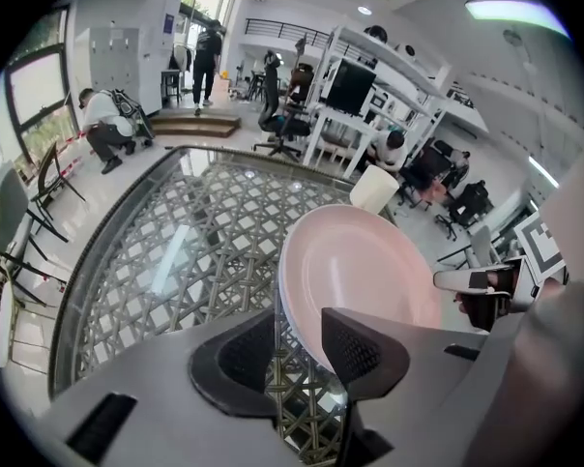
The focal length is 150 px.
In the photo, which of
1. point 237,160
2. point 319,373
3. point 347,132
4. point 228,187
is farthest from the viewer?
point 347,132

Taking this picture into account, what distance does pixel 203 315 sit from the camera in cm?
14.4

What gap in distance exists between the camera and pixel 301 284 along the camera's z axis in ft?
0.447

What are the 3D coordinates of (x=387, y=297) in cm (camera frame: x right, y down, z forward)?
(11.4, 7.6, 14.8)

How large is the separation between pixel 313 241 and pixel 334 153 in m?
2.240

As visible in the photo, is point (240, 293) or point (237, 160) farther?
point (237, 160)

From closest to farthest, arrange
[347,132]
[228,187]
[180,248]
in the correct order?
[180,248] < [228,187] < [347,132]

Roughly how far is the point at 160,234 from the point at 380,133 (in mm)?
2192

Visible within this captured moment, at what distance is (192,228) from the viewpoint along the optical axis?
0.680 feet

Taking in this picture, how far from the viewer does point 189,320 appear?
135mm

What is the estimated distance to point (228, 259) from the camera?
0.196 meters

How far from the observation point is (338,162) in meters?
2.111

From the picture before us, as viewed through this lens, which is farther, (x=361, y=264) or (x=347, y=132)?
(x=347, y=132)

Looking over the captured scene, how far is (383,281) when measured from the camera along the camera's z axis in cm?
15.6

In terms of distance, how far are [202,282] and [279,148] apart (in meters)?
1.826

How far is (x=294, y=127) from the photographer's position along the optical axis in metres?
1.323

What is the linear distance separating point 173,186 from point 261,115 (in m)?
1.586

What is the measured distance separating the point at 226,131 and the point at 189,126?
0.640m

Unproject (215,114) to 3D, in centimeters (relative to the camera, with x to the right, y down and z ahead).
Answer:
(-124.6, -193.3, 185.5)

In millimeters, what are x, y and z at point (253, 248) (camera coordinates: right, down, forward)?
(-58, 22, 218)

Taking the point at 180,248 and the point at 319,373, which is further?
the point at 180,248

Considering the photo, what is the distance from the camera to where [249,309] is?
0.540 feet

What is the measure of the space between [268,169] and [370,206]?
0.838 feet
